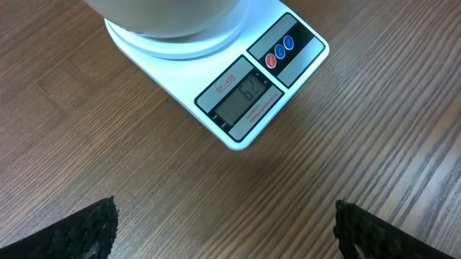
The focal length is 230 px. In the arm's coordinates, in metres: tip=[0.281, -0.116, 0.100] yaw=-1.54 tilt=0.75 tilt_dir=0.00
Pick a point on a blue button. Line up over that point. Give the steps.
Blue button: at (289, 42)
Where the gripper would land: (225, 206)
Gap right in the picture ≈ 0.062 m
Gap up in the picture ≈ 0.156 m
Picture right, in the arm's axes = (cos(yaw), sin(yaw)) = (cos(-1.54), sin(-1.54)) = (0.031, -1.000)
Picture up, in the arm's axes = (-sin(yaw), cos(yaw)) = (1.000, 0.031)
Move = gap right × picture right + gap up × picture up = 0.062 × (0.031, -1.000) + 0.156 × (1.000, 0.031) = (0.158, -0.057) m
Target = tip + move = (0.281, -0.116) + (0.158, -0.057) = (0.439, -0.173) m
Distance to move = √(0.158² + (-0.057)²) = 0.168 m
Already lined up (within 0.02 m)? 0.168 ≥ 0.02, so no
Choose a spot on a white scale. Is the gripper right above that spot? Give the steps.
White scale: at (233, 70)
Where the gripper would land: (225, 206)
Gap right in the picture ≈ 0.006 m
Gap up in the picture ≈ 0.120 m
Picture right, in the arm's axes = (cos(yaw), sin(yaw)) = (cos(-1.54), sin(-1.54)) = (0.031, -1.000)
Picture up, in the arm's axes = (-sin(yaw), cos(yaw)) = (1.000, 0.031)
Move = gap right × picture right + gap up × picture up = 0.006 × (0.031, -1.000) + 0.120 × (1.000, 0.031) = (0.120, -0.002) m
Target = tip + move = (0.281, -0.116) + (0.120, -0.002) = (0.401, -0.118) m
Distance to move = √(0.120² + (-0.002)²) = 0.120 m
Lined up (within 0.02 m)? 0.120 ≥ 0.02, so no
